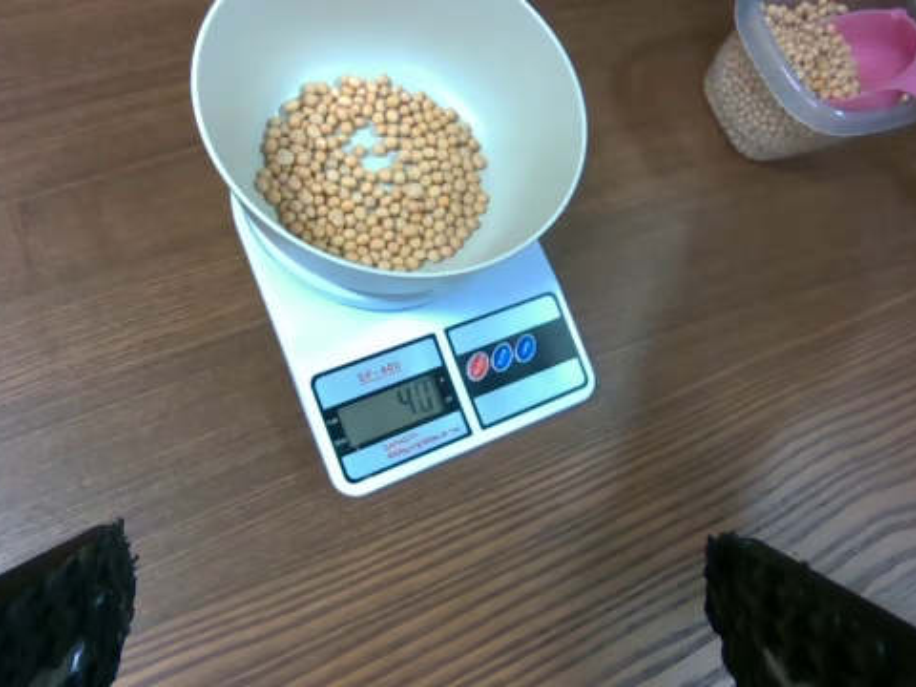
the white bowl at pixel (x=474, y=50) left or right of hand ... Right
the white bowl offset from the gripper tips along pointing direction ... 27.7 cm
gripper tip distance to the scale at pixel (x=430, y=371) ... 22.1 cm
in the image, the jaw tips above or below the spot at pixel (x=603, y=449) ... Below
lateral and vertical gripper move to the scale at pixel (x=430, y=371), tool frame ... 0.2 cm to the left, then 7.9 cm down
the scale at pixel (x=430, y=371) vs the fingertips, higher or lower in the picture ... Higher
